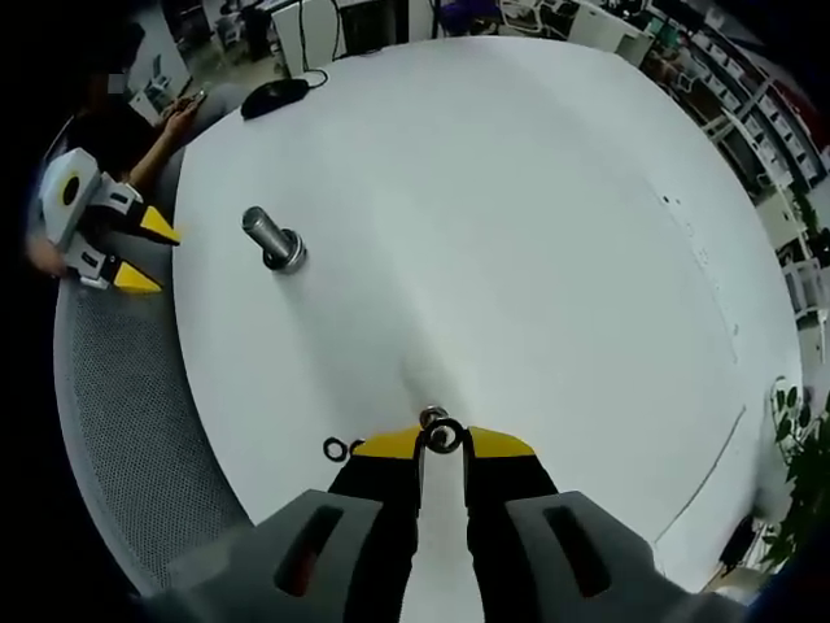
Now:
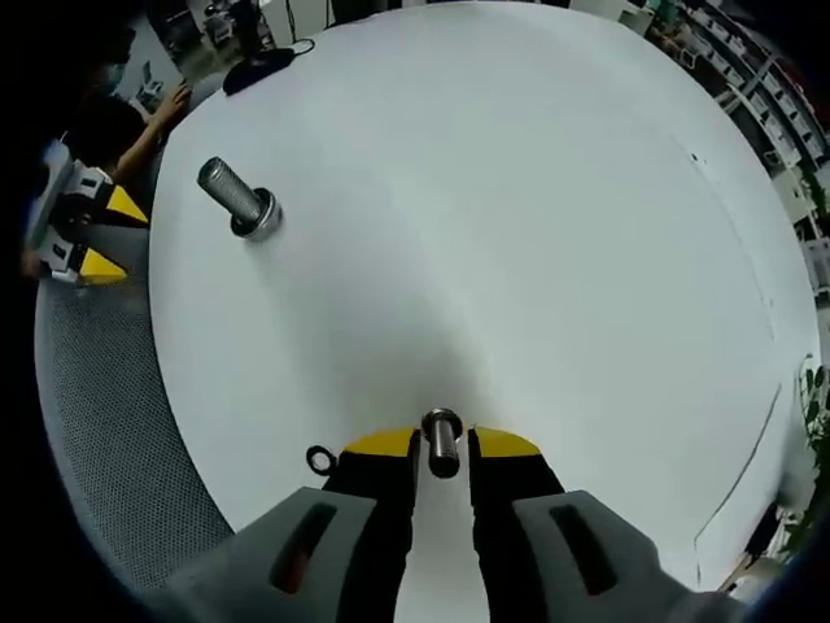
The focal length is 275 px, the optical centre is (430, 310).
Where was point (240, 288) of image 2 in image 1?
[269, 311]
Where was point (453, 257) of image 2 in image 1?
[441, 298]
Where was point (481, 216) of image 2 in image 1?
[465, 265]
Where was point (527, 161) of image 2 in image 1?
[506, 216]
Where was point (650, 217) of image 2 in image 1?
[611, 261]
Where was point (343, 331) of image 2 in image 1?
[356, 351]
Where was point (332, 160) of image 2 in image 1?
[347, 207]
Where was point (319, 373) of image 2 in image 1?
[337, 382]
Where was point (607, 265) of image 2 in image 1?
[565, 305]
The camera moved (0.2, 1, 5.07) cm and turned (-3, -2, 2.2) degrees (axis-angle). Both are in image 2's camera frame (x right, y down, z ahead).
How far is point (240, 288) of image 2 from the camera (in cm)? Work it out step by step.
Match in image 1: (269, 311)
Lens distortion: too large to triangulate
Depth ≈ 15.1 cm
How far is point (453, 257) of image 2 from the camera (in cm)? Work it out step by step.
Match in image 1: (441, 298)
Lens distortion: small
Corrected for the turn = (441, 298) rotated by (3, 2, -2.2) degrees = (450, 283)
Disparity in y = 283 - 257 = 26 px
Pixels from centre = 283 - 310 = -27 px
Depth = (focal length * move down - pixels from centre * move ahead) / disparity = (275 * 1 - (-27) * 5.07) / 26 = (275 - (-136.89)) / 26 = 411.89 / 26 = 15.8 cm
